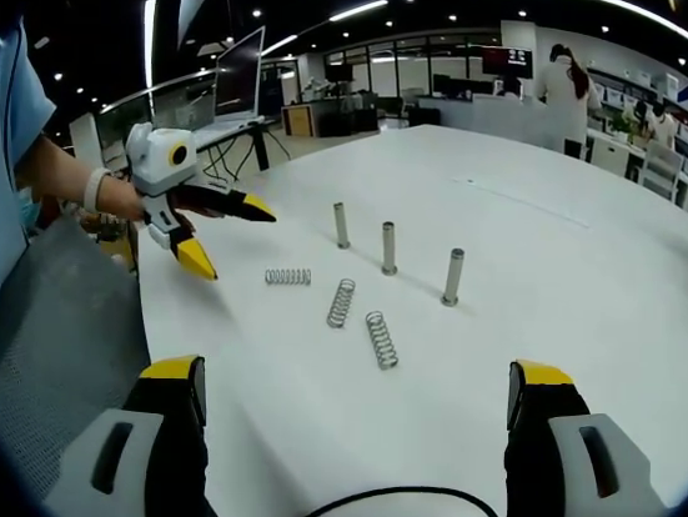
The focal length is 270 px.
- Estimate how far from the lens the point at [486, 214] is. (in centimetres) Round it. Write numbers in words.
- thirty-six centimetres
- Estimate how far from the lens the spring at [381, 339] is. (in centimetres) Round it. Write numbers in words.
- twenty-one centimetres
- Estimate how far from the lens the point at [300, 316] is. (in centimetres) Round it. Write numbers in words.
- twenty-five centimetres
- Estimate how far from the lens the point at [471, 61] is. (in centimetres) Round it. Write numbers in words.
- three hundred seventy-one centimetres
